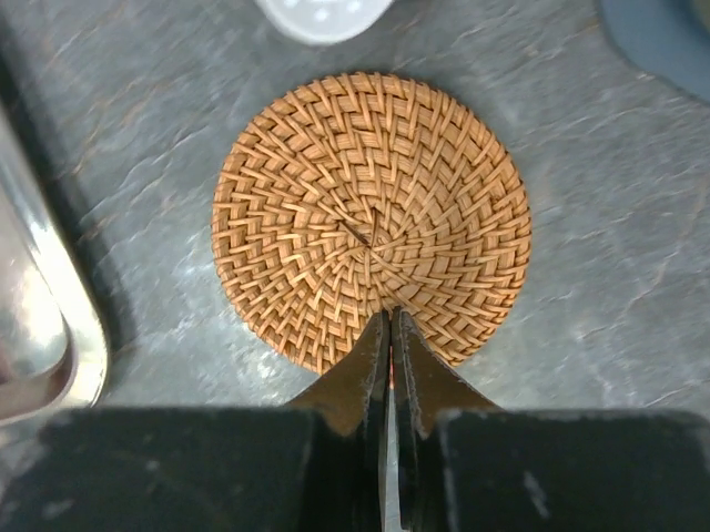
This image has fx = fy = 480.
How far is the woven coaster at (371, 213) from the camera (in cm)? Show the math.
True size ≈ 9.5 cm
Opposite edges: (212, 230), (528, 211)
Apparent size = √((528 - 212)² + (230 - 211)²) = 317 px
Depth = focal length · true size / apparent size = 480 · 9.5 / 317 = 14.4 cm
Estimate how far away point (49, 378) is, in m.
0.165
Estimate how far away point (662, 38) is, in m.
0.137
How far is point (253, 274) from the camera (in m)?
0.148
